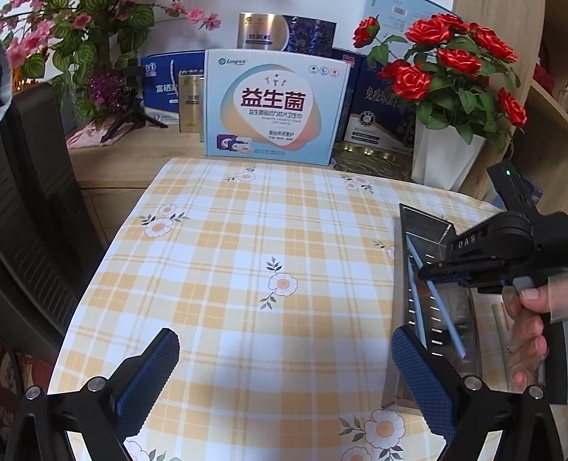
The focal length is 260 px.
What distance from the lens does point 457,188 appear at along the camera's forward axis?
0.520m

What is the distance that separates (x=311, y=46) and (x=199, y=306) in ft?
1.878

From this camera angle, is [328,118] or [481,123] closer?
[481,123]

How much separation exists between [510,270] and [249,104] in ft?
1.642

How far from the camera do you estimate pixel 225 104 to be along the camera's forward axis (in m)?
0.476

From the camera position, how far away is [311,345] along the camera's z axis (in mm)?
225

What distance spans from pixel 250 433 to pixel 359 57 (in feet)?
2.463

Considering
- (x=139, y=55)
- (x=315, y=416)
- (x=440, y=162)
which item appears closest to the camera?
(x=315, y=416)

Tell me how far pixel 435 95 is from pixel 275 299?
42.8 centimetres

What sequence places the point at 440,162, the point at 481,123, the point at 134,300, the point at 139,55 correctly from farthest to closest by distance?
the point at 139,55, the point at 440,162, the point at 481,123, the point at 134,300

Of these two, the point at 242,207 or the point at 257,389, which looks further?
the point at 242,207

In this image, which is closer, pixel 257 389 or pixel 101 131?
pixel 257 389

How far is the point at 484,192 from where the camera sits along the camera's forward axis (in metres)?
0.486

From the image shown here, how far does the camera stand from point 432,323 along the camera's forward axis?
9.94 inches

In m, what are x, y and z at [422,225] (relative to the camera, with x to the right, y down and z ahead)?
(0.211, -0.011, 0.362)

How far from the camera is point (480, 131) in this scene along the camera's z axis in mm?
384

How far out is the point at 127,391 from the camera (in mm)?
58

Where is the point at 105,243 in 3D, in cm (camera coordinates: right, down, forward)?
(-46.0, 2.3, 56.9)

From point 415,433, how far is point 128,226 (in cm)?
41.0

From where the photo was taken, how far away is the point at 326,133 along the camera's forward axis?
20.63 inches

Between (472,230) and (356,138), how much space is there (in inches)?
23.42

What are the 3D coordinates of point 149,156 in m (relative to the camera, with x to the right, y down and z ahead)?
(-0.309, -0.177, 0.539)

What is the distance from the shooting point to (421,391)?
0.070 meters
